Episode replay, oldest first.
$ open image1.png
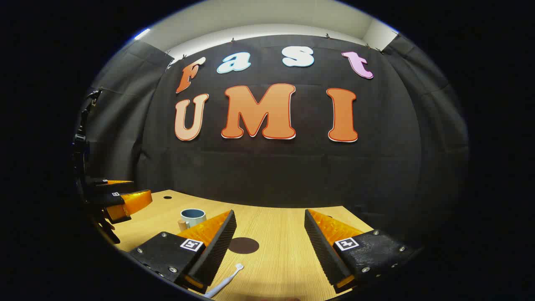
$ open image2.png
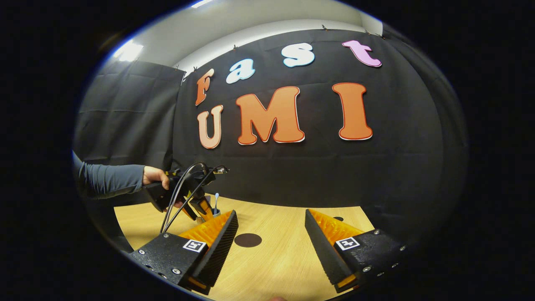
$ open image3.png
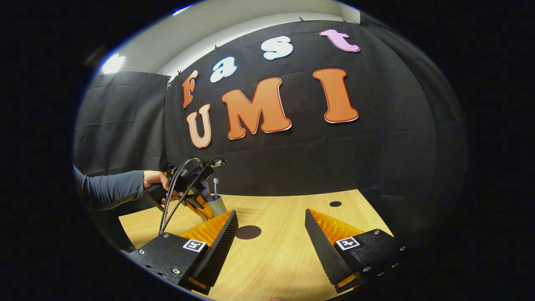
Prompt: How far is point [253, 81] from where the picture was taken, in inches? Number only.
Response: 24.3

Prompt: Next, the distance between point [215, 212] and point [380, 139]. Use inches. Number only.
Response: 29.5

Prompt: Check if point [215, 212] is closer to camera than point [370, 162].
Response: yes

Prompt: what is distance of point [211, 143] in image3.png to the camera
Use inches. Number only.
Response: 31.9

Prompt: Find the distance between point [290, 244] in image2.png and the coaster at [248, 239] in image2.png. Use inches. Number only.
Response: 5.4

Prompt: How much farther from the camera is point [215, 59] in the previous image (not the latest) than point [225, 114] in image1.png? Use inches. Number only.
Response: 7.4

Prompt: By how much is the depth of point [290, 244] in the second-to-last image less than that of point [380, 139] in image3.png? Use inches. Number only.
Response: 4.9

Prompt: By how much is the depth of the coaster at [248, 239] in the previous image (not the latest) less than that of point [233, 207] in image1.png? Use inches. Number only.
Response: 9.3

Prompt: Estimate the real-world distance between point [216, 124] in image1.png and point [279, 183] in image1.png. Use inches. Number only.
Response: 18.2

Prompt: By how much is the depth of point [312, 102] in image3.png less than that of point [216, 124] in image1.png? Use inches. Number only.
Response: 4.7

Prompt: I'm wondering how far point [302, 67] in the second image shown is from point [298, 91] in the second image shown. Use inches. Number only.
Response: 6.9

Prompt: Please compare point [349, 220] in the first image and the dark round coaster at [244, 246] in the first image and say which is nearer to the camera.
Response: dark round coaster at [244, 246] in the first image

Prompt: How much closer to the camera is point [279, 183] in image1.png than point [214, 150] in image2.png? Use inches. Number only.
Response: 8.7

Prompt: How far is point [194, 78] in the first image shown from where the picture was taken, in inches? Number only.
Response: 27.1

